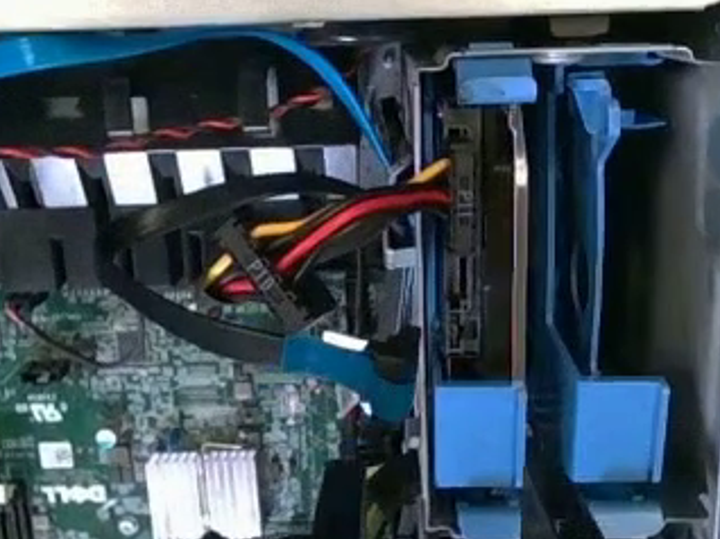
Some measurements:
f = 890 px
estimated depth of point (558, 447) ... 8.9 inches
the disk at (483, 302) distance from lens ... 8.2 inches
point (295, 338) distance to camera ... 6.7 inches
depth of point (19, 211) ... 10.3 inches
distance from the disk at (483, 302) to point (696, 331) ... 2.3 inches
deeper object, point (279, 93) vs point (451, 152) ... point (279, 93)
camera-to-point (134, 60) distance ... 9.5 inches
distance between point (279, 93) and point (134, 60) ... 1.6 inches
